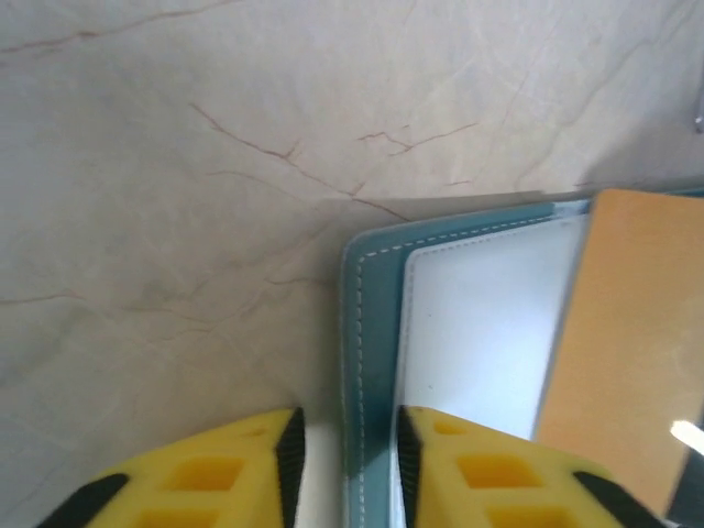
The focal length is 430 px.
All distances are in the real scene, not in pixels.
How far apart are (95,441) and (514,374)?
0.322ft

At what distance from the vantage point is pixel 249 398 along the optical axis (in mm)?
84

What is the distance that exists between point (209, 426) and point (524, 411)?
89 millimetres

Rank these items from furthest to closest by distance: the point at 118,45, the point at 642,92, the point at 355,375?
the point at 642,92 > the point at 355,375 > the point at 118,45

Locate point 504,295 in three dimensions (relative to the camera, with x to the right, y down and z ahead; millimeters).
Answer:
(38, 7, 104)

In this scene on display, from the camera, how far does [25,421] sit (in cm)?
6.6

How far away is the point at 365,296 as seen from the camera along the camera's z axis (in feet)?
0.270

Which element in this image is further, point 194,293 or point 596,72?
point 596,72

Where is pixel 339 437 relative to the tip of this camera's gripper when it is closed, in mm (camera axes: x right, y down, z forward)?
(-2, 5, 7)

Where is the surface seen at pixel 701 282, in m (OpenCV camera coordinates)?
(0.078, 0.004, 0.093)

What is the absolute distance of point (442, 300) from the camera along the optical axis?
94mm

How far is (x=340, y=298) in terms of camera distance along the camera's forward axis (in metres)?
0.084

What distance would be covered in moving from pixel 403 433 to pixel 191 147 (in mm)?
63

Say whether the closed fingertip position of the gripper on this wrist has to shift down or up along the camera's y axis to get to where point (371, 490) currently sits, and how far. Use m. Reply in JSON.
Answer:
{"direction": "down", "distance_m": 0.017}

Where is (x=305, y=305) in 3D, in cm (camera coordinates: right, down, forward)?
(-0.8, 0.8, 8.3)

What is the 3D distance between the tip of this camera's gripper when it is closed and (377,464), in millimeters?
13

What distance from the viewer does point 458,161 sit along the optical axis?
0.088 m

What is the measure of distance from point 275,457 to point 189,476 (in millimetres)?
14

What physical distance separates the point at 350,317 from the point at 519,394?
0.066m

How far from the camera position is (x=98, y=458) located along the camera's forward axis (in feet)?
0.242

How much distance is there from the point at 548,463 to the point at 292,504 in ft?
0.151

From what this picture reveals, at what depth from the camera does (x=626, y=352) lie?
10.7 centimetres

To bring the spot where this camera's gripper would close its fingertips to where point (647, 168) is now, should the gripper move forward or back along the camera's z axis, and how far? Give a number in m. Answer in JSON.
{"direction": "forward", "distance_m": 0.028}

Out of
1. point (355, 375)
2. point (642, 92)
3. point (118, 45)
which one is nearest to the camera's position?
point (118, 45)

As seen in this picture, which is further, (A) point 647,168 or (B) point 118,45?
(A) point 647,168

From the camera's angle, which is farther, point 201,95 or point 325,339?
point 325,339

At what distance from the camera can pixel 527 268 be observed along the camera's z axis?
10.6cm
